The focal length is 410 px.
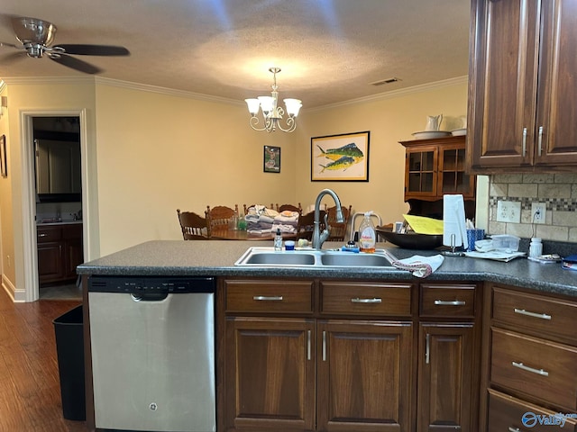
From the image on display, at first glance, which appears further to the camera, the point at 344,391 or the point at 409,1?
the point at 409,1

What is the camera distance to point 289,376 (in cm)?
189

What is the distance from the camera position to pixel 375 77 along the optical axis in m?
4.14

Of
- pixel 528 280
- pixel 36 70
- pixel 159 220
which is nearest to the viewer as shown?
pixel 528 280

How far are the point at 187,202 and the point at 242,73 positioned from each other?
1.80 m

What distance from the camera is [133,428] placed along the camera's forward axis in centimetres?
196

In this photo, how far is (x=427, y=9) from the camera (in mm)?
2523

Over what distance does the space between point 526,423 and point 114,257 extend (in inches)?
80.4

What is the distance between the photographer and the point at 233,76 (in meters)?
4.12

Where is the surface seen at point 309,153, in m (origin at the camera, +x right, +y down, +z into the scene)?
(0.31, -0.91, 5.90)

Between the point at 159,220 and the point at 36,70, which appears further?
the point at 159,220

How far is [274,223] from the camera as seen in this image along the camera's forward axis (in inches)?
171

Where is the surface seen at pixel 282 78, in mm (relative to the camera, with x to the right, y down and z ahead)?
(-60, -1406, 4145)

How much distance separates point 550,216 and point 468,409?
109 centimetres

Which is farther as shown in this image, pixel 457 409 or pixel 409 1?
pixel 409 1

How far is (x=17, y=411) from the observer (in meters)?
2.29

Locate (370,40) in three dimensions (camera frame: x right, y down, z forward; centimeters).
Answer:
(62, -132, 304)

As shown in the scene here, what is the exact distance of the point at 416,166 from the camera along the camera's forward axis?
420cm

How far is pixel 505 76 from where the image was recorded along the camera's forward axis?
1941 millimetres

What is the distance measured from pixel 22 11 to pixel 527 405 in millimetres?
3510

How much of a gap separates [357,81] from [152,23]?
225cm

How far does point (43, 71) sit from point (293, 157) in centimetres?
329

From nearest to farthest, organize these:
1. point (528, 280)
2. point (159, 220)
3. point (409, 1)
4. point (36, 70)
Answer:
point (528, 280)
point (409, 1)
point (36, 70)
point (159, 220)
